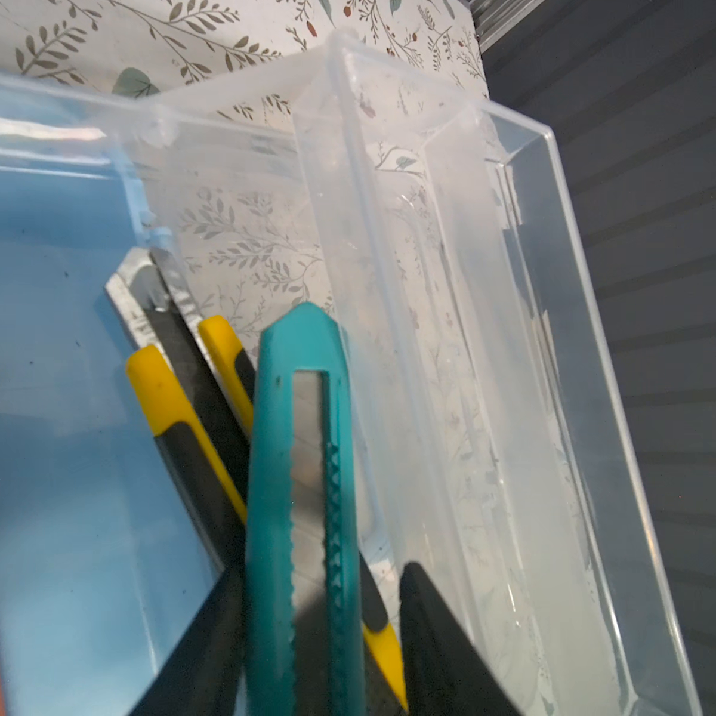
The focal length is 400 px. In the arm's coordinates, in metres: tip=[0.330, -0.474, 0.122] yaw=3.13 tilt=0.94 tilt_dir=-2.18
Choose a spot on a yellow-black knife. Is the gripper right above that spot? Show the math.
Yellow-black knife: at (175, 421)
Spot straight below the gripper: (318, 591)
Error right in the image: about -0.031 m
Error up in the image: about 0.037 m
Image right, in the arm's axes = (cos(yaw), sin(yaw)) = (cos(3.13), sin(3.13)) = (-1.000, 0.012)
Image up, in the arm's axes = (-sin(yaw), cos(yaw)) = (-0.012, -1.000)
Move = error right * image right + error up * image up = -0.031 * (-1.000, 0.012) + 0.037 * (-0.012, -1.000) = (0.031, -0.037) m
Goal = tip + move = (0.330, -0.474) + (0.031, -0.037) = (0.361, -0.511) m
Length of the move = sqrt(0.031^2 + (-0.037)^2) = 0.048 m
Lined up (within 0.02 m)? 0.048 >= 0.02, so no
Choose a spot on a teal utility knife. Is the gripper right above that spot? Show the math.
Teal utility knife: at (275, 464)
Spot straight below the gripper: (318, 591)
Error right in the image: about -0.013 m
Error up in the image: about 0.027 m
Image right, in the arm's axes = (cos(yaw), sin(yaw)) = (cos(3.13), sin(3.13)) = (-1.000, 0.012)
Image up, in the arm's axes = (-sin(yaw), cos(yaw)) = (-0.012, -1.000)
Move = error right * image right + error up * image up = -0.013 * (-1.000, 0.012) + 0.027 * (-0.012, -1.000) = (0.013, -0.027) m
Goal = tip + move = (0.330, -0.474) + (0.013, -0.027) = (0.343, -0.501) m
Length of the move = sqrt(0.013^2 + (-0.027)^2) = 0.030 m
Lined up (within 0.02 m)? 0.030 >= 0.02, so no
